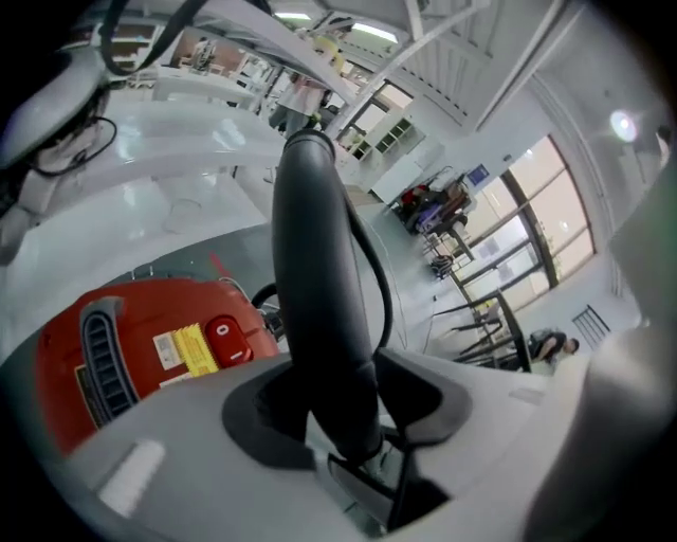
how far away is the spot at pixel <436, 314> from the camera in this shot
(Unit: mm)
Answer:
1640 millimeters.
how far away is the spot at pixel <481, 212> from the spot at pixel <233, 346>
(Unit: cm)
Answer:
469.8 centimeters.
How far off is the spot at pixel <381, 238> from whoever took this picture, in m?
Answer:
1.796 meters.
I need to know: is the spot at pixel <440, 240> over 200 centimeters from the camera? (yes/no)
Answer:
Yes.
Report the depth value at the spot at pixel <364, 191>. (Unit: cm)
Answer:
320.5 centimeters.
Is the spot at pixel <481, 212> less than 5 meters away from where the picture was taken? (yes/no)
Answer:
Yes.
